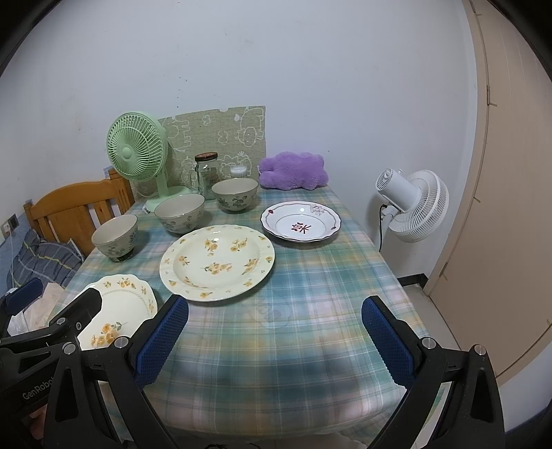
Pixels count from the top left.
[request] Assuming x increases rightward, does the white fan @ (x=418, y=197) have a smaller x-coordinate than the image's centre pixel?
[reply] No.
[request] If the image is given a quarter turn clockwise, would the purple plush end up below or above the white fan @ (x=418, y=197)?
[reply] Above.
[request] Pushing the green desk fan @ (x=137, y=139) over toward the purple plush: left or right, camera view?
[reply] Right.
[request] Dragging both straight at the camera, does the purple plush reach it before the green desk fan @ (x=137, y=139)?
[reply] No.
